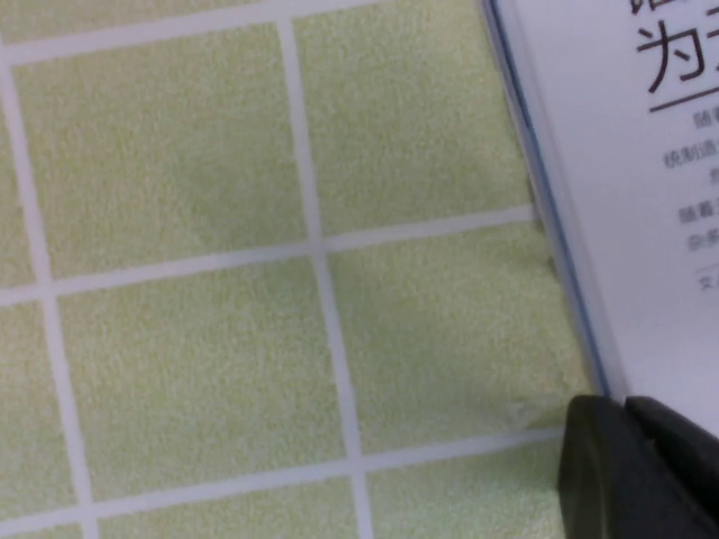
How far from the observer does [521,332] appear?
0.420ft

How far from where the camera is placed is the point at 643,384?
0.127 meters

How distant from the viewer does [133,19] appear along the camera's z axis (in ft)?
0.399

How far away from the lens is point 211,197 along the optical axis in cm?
12.4

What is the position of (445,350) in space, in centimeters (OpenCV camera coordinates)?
(1.7, 1.4, 12.8)

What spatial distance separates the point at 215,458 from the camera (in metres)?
0.126

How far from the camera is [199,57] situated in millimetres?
123

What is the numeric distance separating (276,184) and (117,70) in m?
0.034

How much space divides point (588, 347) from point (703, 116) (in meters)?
0.047

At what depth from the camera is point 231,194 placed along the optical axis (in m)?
0.124

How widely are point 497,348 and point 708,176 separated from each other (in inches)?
1.96

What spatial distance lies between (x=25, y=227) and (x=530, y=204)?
3.62 inches

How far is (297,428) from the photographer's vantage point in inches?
4.99

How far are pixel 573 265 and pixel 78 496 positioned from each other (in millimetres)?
101

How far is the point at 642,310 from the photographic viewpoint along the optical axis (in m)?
0.127

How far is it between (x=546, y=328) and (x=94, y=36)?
9.8 cm

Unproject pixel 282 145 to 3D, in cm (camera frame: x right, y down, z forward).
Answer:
(-1.3, -2.4, 12.4)

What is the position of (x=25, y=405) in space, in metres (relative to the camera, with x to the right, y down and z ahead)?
(-0.060, 0.023, 0.124)
